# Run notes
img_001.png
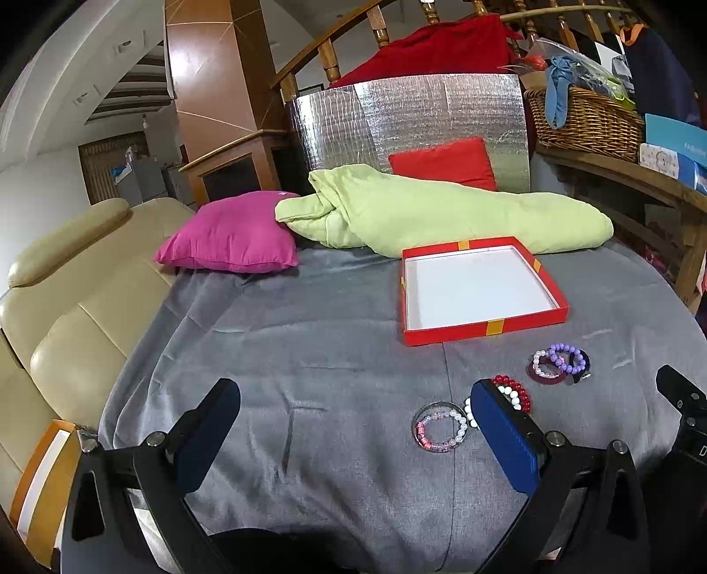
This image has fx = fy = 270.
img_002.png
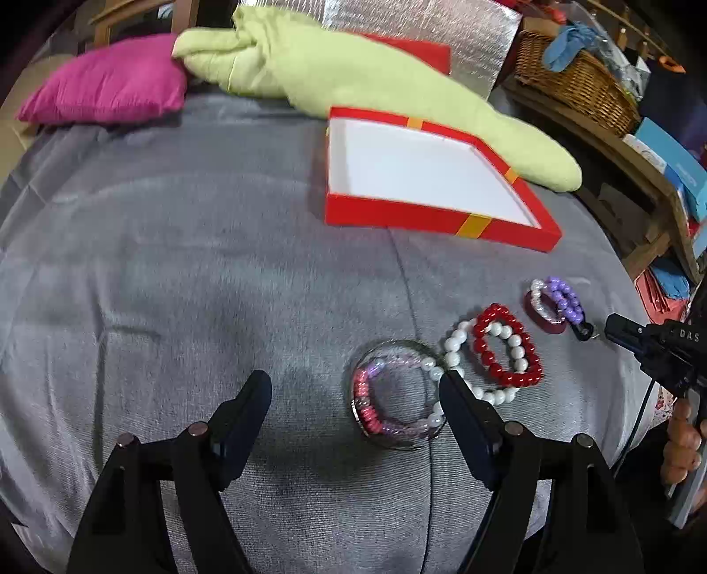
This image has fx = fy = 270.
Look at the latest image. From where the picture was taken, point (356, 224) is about 22 cm away.
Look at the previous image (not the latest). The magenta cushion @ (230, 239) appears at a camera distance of 62 cm.
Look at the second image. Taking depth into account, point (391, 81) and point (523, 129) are 30 cm apart.
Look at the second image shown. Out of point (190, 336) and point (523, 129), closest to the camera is point (190, 336).
